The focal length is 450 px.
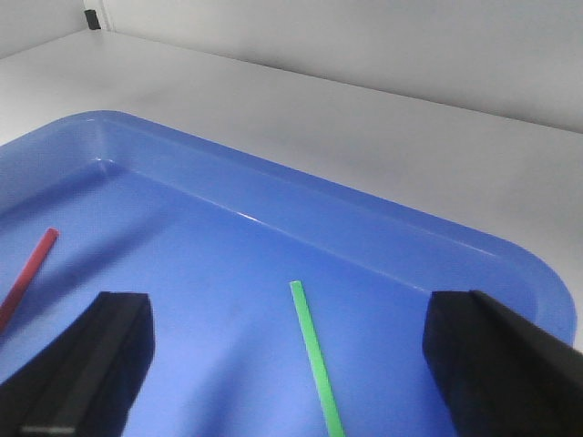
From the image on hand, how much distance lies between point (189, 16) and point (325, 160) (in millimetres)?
278

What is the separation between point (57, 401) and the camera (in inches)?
2.67

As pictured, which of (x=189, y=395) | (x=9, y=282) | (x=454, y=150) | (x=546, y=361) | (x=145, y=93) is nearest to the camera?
(x=546, y=361)

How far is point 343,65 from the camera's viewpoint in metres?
0.419

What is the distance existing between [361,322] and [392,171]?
5.26 inches

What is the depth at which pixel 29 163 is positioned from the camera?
293mm

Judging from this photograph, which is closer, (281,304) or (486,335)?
(486,335)

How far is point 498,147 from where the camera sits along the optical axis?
0.333 m

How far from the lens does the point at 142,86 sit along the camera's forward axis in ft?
1.466

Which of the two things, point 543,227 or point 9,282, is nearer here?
point 9,282

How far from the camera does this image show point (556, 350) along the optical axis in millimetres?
76

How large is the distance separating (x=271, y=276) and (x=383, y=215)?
0.066 metres

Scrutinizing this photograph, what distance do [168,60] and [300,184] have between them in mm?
320

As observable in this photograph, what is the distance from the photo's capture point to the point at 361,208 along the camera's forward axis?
0.235 meters

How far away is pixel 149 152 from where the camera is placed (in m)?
0.304

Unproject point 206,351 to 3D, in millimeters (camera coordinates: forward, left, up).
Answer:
(203, 38, -66)

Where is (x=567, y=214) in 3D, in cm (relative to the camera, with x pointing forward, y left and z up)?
(27.0, -16.5, -0.6)

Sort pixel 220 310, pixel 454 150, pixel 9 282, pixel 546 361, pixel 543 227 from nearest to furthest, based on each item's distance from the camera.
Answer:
pixel 546 361 → pixel 220 310 → pixel 9 282 → pixel 543 227 → pixel 454 150

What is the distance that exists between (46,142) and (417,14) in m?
0.290

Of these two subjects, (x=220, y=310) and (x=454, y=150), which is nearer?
(x=220, y=310)

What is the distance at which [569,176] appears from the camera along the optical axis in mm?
300

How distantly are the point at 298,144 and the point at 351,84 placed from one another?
0.118 metres

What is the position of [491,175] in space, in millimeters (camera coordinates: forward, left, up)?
(305, -135, 20)
